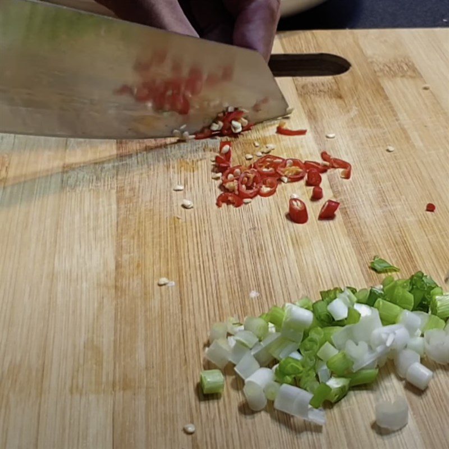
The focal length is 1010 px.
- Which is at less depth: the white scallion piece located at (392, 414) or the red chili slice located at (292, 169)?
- the white scallion piece
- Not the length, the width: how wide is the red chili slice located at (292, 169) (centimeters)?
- 1.1 cm
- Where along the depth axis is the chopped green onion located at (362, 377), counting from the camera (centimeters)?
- 29.5 cm
